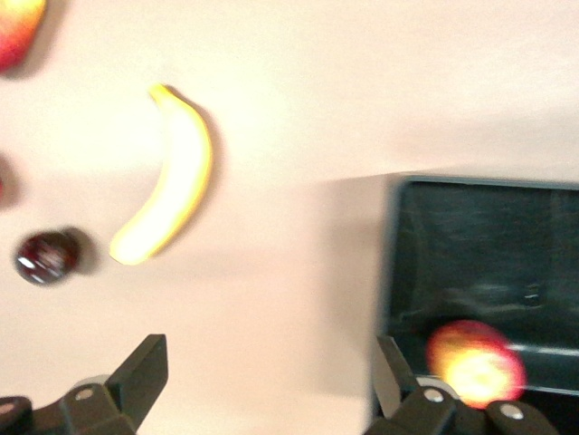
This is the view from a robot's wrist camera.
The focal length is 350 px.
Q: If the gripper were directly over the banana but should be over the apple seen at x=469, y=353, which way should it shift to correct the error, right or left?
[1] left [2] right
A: 2
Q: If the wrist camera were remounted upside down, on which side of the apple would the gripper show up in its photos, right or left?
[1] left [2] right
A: 2
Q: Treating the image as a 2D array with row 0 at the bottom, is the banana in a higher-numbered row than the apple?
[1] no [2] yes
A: 2
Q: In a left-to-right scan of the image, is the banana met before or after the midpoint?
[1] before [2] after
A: 1
